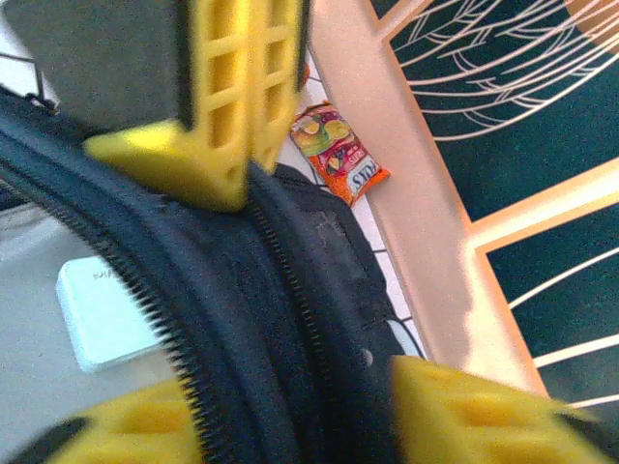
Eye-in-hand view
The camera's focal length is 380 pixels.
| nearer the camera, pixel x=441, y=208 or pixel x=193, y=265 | Pixel x=193, y=265 |
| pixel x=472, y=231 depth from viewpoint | 0.506 metres |
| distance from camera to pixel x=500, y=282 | 0.484 metres |
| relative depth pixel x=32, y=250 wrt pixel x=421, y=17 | -0.290 metres |
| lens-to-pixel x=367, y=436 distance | 0.074 metres |
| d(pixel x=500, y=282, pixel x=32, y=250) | 0.490 metres |
